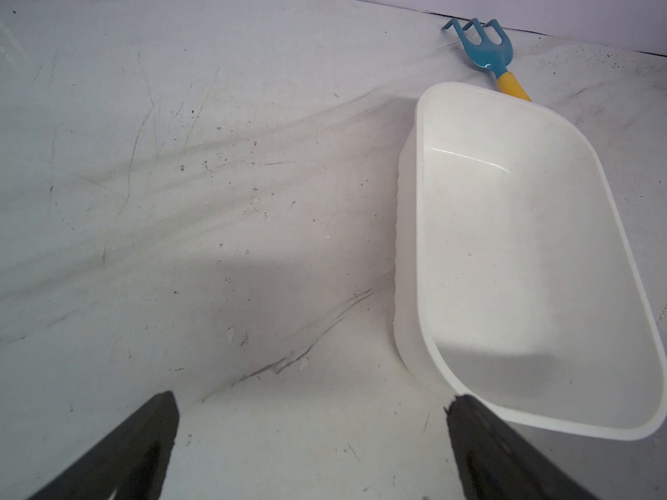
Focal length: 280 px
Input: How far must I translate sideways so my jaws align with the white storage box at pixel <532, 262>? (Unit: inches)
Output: Approximately 7.9 in right.
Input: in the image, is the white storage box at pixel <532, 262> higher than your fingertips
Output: Yes.
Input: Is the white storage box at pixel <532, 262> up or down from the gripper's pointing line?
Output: Move down.
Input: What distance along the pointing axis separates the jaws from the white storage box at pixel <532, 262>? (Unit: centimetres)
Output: About 16.9 cm, forward only.
